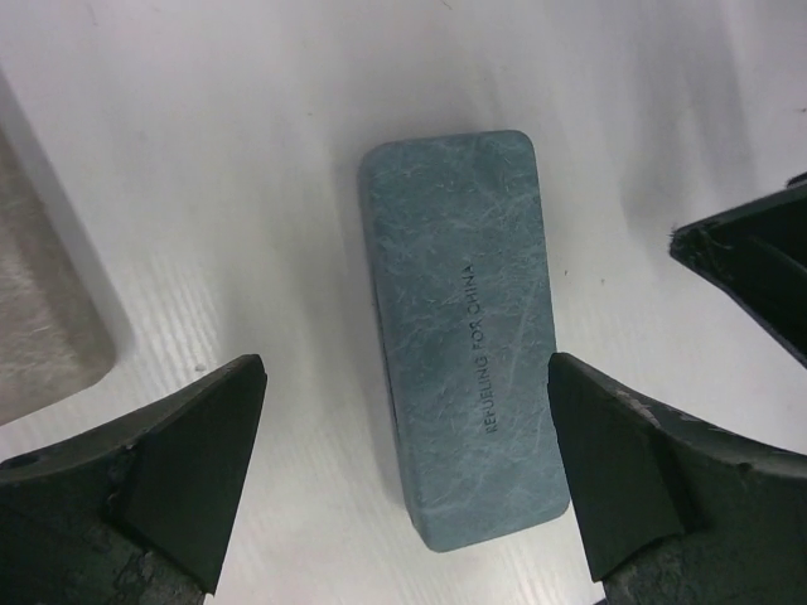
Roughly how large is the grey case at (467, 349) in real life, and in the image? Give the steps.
Physical size ≈ 15.7 cm
Edge pixels: (443, 138), (489, 538)
Size in the image = sqrt((489 - 443)^2 + (538 - 138)^2) = 403 px
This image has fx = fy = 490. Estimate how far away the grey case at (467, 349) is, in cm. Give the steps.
Distance = focal length * physical size / size in the image = 490 * 15.7 / 403 = 19.1 cm
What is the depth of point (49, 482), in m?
0.061
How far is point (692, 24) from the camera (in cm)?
23.2
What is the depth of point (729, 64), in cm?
23.9
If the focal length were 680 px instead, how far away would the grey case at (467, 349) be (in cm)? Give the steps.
Distance = focal length * physical size / size in the image = 680 * 15.7 / 403 = 26.5 cm
